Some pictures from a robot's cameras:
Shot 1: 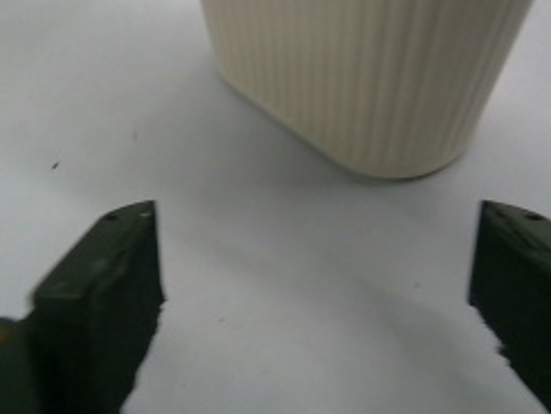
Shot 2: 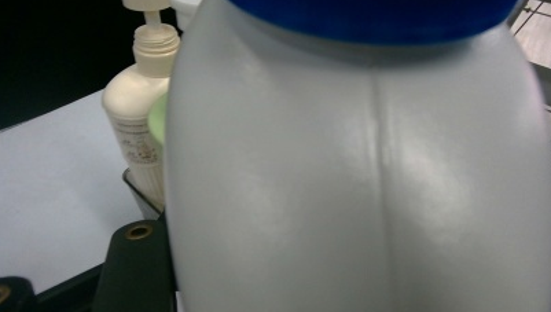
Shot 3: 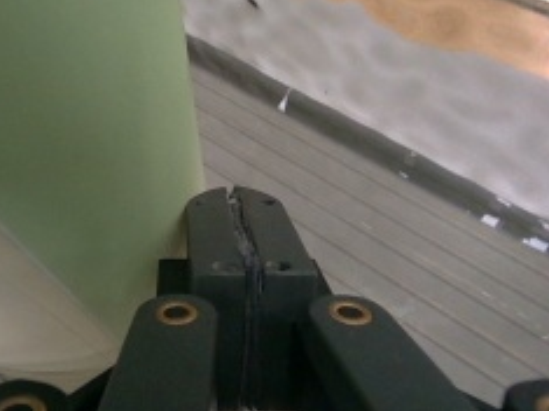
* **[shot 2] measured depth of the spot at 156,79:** 21.7 centimeters
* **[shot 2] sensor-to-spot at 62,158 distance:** 40.0 centimeters
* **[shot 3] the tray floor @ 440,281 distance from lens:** 18.0 centimeters
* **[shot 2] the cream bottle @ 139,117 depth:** 21.5 centimeters
